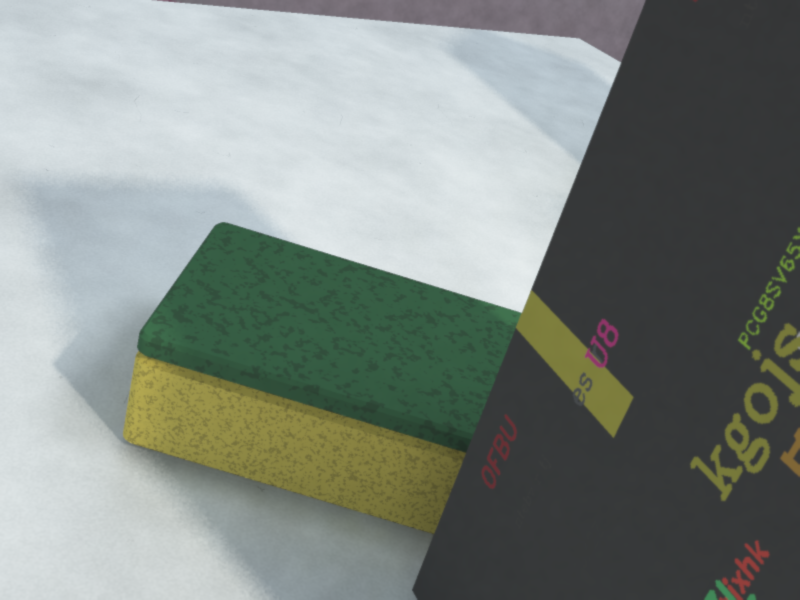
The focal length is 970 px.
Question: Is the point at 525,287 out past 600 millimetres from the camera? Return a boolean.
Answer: false

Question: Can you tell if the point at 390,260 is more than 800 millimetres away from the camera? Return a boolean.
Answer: false

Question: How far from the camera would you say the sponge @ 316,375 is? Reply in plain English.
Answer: Roughly 235 millimetres from the viewpoint.

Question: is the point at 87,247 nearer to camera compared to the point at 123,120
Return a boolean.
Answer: true

